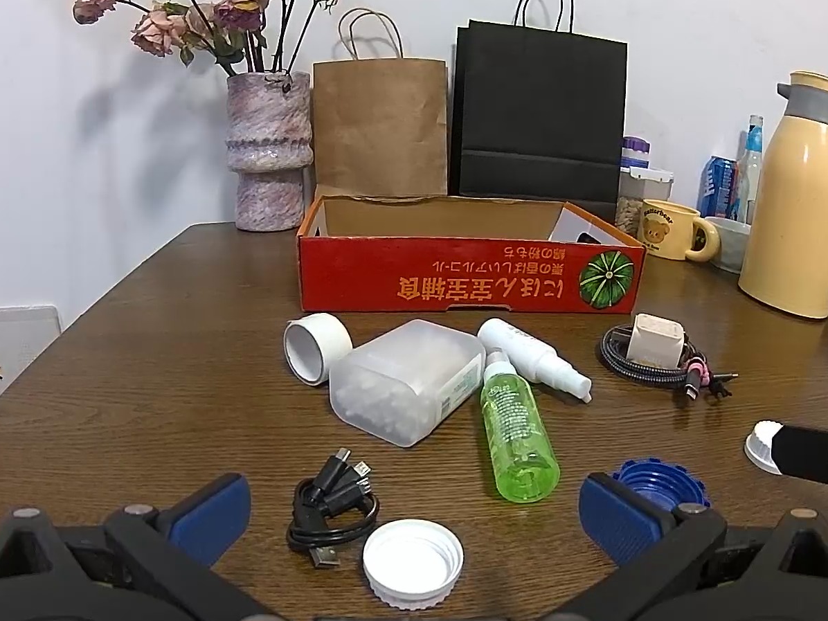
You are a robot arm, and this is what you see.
[request] If a spotlight sweeping sideways lit the green spray bottle near 524,464 first and then the white cap near 316,340, which way was it moving, right or left?
[reply] left
[request] Tapping the black bag near 540,102 on its left edge sends it which way, toward the centre or away from the centre of the image?
[reply] away from the centre
[request] On a mirror-reversed display of this view, which side of the white cap near 316,340 would the green spray bottle near 524,464 show up on, left or right?
[reply] left
